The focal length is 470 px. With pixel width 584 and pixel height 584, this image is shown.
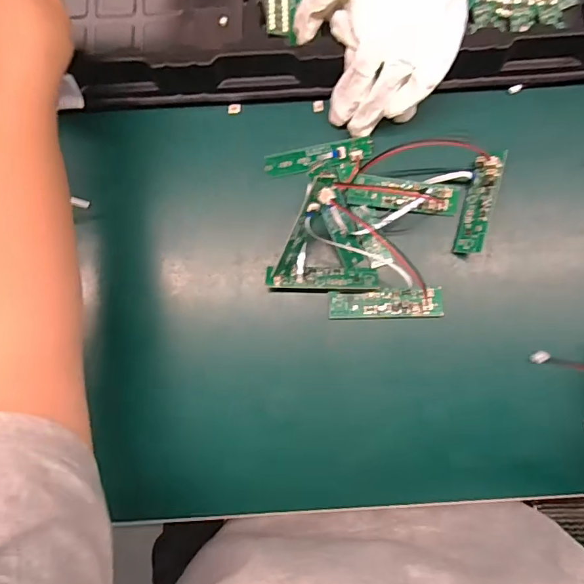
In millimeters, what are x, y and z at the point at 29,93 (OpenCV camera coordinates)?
(-150, -114, 271)

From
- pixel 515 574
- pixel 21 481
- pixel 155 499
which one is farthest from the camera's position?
pixel 155 499

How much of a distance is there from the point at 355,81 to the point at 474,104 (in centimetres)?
10.2

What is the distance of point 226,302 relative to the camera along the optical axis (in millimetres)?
353

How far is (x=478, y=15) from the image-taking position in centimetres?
34.9

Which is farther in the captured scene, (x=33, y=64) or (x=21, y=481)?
(x=33, y=64)

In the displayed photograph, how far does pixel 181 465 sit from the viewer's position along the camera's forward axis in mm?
328

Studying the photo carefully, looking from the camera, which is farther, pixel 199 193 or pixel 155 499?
pixel 199 193

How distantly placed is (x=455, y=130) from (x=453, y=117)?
10 millimetres

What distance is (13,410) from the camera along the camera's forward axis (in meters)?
0.23

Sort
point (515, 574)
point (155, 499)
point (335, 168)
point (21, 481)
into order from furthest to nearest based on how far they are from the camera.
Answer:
1. point (335, 168)
2. point (155, 499)
3. point (515, 574)
4. point (21, 481)

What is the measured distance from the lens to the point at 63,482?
0.22 m

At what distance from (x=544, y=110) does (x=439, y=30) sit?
0.11 m

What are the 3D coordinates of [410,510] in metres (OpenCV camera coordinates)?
(0.087, 0.160, 0.344)

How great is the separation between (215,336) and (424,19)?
27.9cm

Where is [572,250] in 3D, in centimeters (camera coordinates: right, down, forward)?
(21.3, -3.2, 34.4)

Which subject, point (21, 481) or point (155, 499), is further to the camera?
point (155, 499)

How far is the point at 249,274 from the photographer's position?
1.171ft

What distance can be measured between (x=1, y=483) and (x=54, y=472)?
0.02m

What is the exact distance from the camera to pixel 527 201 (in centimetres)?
35.0

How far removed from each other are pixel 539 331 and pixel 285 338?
18.9 cm

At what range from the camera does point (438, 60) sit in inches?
12.89

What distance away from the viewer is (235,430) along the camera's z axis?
1.107 feet
